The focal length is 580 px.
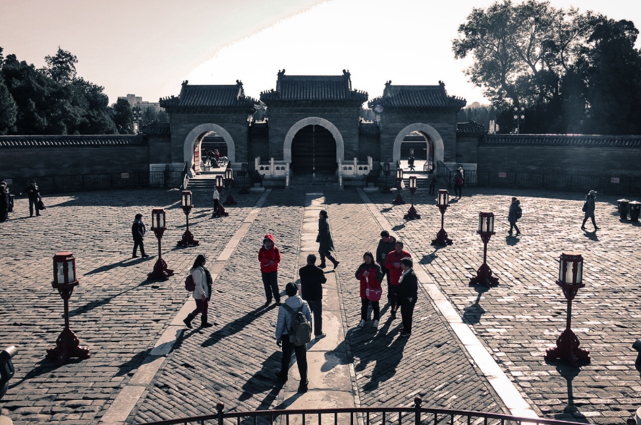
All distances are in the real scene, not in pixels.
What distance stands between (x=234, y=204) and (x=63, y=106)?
2925 centimetres

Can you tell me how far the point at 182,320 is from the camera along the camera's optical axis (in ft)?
33.9

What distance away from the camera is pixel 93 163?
32645 mm

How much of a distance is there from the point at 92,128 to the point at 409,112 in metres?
30.9

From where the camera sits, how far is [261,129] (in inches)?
1345

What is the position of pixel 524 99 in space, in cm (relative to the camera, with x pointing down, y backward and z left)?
(-1030, -5277, -1844)

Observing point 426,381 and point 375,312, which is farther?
point 375,312

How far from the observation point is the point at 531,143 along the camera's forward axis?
108 feet

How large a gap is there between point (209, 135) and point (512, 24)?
27461mm

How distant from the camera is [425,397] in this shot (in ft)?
24.6

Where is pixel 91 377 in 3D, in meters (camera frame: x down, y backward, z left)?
(2.27, -8.05, 3.15)

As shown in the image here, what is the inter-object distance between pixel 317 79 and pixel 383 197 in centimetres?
1062

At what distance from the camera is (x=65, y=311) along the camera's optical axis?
872cm

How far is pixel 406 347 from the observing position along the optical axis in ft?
30.4

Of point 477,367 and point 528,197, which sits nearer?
point 477,367

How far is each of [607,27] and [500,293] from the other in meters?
33.3

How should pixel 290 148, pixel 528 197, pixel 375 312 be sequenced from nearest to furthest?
pixel 375 312
pixel 528 197
pixel 290 148

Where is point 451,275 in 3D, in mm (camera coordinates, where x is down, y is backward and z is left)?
(1439, -13332, -2999)

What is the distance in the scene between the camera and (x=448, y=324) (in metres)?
9.95

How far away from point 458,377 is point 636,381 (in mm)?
2303

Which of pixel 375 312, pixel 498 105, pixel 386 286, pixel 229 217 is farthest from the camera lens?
pixel 498 105

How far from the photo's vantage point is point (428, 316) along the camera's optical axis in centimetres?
1056

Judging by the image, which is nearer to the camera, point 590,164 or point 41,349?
point 41,349
